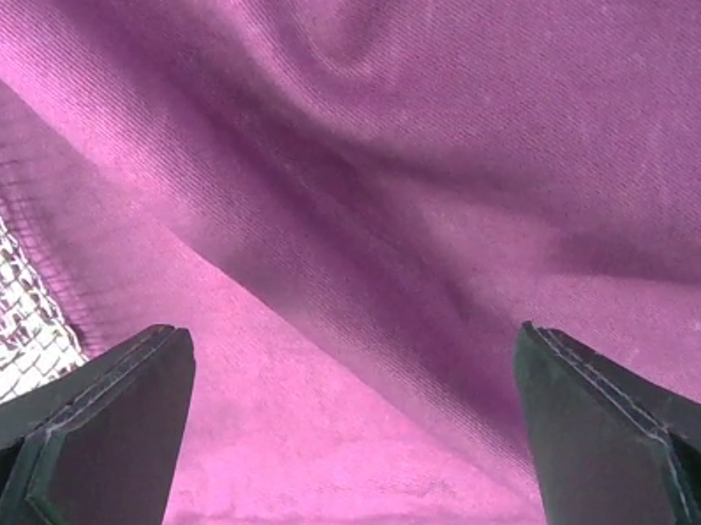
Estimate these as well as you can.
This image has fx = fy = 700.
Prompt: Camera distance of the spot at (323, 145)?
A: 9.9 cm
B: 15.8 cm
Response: B

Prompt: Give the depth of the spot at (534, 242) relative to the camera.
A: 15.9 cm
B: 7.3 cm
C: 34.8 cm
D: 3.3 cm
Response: A

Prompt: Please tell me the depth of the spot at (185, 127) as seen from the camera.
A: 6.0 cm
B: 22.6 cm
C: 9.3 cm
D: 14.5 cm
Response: D

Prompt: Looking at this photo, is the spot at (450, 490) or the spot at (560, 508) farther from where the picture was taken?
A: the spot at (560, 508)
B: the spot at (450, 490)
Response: B

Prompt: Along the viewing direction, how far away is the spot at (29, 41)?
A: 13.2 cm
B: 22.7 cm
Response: A

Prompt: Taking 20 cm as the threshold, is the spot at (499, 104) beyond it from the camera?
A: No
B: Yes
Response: A

